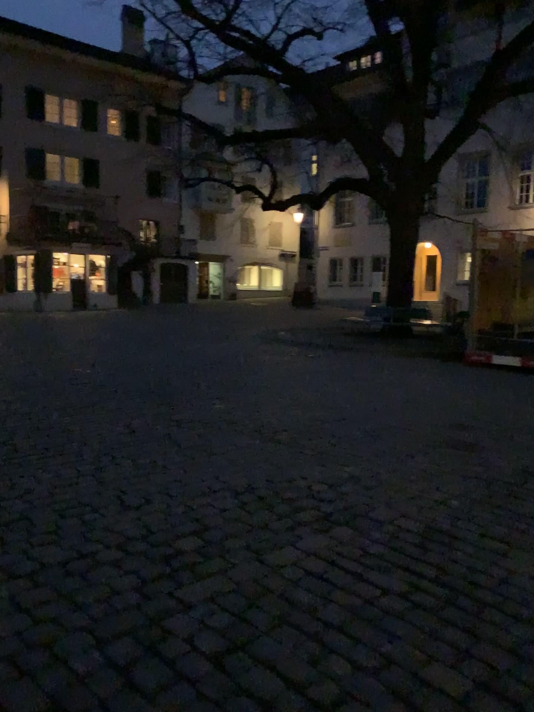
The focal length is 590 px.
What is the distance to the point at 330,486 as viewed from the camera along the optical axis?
12.8ft

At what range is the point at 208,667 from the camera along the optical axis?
2.07 m

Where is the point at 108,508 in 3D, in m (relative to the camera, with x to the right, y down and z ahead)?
(-0.91, 0.93, 3.41)

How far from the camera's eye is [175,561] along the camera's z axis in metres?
2.82

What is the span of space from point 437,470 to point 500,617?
189 cm

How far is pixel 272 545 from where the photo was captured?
9.93 feet

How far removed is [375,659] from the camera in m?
2.13

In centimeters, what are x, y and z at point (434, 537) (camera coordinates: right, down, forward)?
(91, 102, 318)

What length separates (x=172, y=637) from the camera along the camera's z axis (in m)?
2.24

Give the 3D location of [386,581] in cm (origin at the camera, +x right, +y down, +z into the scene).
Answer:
(55, 107, 269)

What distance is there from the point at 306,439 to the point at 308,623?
264cm

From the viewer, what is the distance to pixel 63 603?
2.44 m

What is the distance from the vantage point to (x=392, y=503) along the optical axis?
3629mm

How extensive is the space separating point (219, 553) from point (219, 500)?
696mm

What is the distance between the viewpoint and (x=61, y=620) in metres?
2.33
